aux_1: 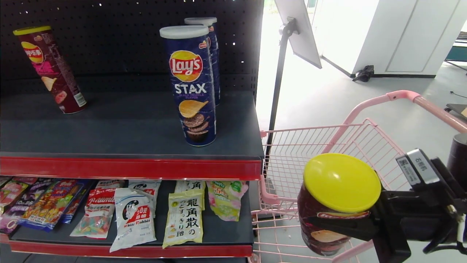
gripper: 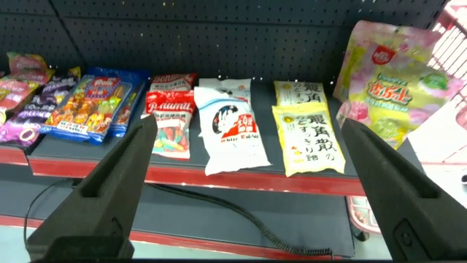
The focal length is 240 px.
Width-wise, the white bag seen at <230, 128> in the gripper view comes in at 12 cm.
